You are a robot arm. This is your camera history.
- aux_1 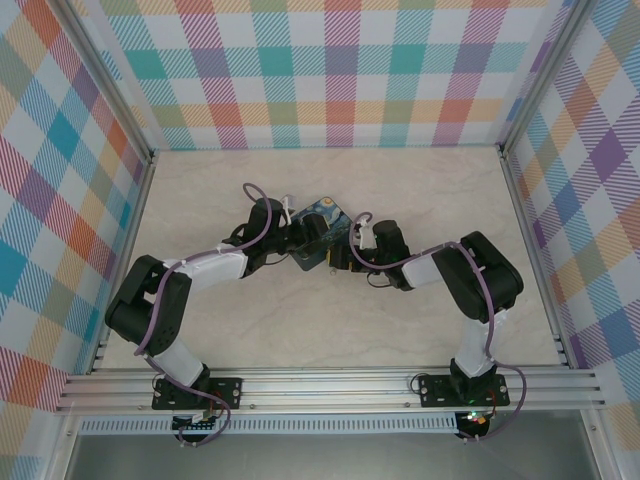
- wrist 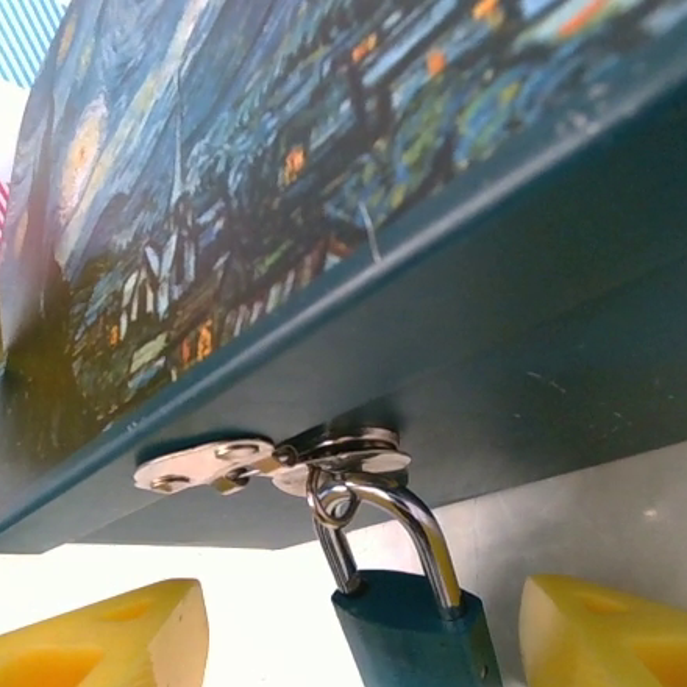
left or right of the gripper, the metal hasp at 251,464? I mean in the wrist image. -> left
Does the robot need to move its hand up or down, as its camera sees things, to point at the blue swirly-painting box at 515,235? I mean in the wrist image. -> up
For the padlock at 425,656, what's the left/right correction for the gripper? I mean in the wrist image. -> right: 0.9 centimetres
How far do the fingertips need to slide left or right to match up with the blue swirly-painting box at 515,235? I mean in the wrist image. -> right: 0.9 centimetres
